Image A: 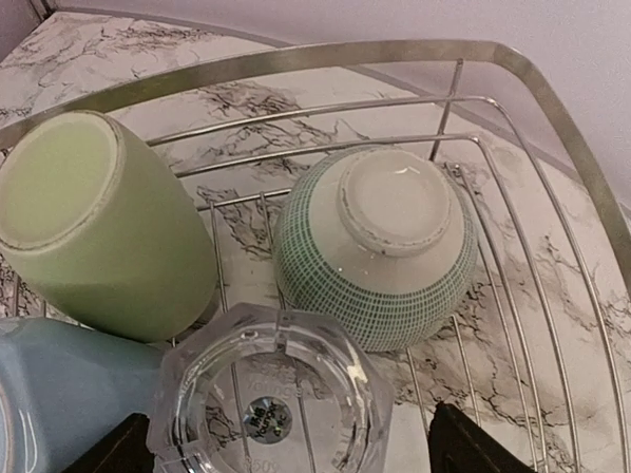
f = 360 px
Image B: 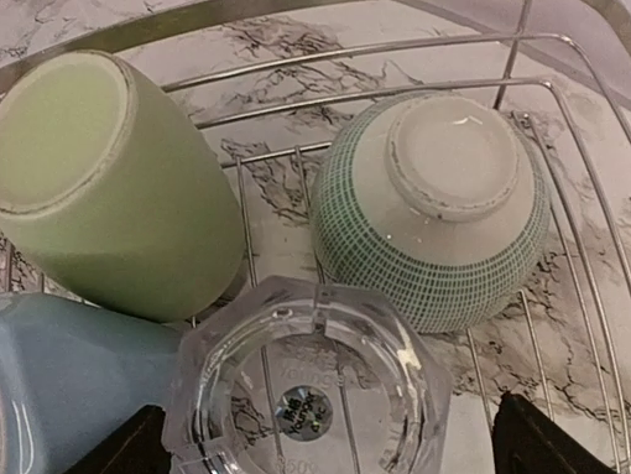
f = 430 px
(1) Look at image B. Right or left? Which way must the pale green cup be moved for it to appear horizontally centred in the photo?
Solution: Right
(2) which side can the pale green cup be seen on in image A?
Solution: Left
